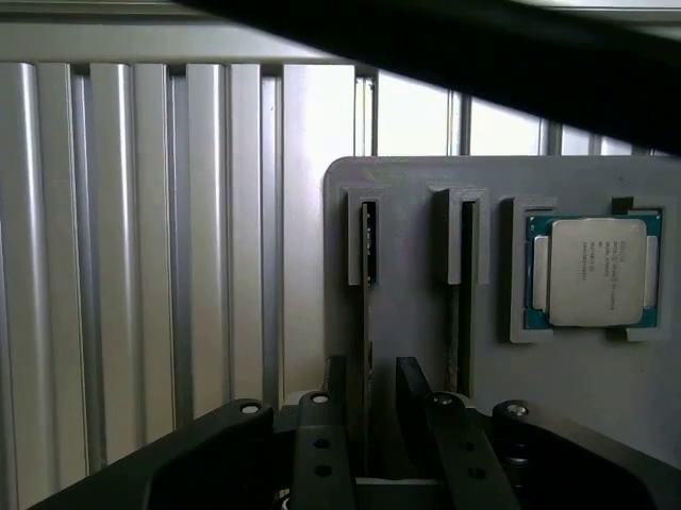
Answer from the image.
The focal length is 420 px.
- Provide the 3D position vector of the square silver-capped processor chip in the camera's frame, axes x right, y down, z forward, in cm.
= [10.0, 0.6, 16.1]
